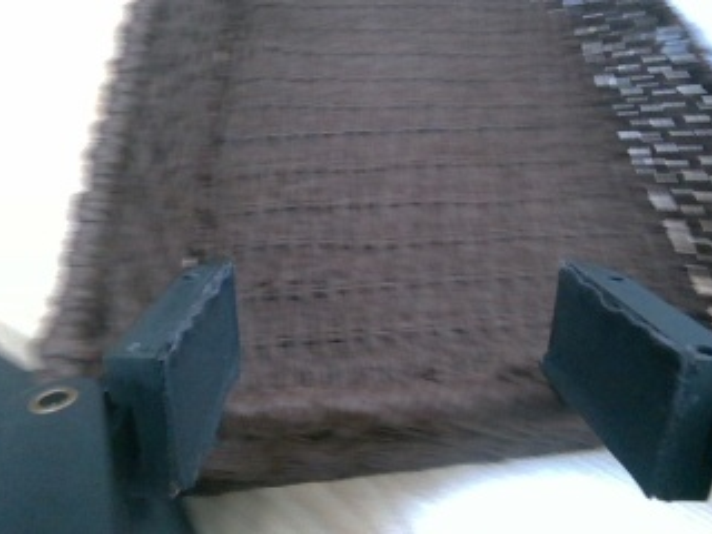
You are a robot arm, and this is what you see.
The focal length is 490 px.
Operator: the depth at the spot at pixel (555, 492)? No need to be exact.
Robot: Depth: 0.20 meters.
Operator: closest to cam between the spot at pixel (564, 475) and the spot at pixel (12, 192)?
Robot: Closer: the spot at pixel (564, 475)
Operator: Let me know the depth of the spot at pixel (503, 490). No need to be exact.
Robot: 0.20 meters or so.
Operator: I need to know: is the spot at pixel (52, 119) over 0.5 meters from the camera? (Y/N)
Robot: N.
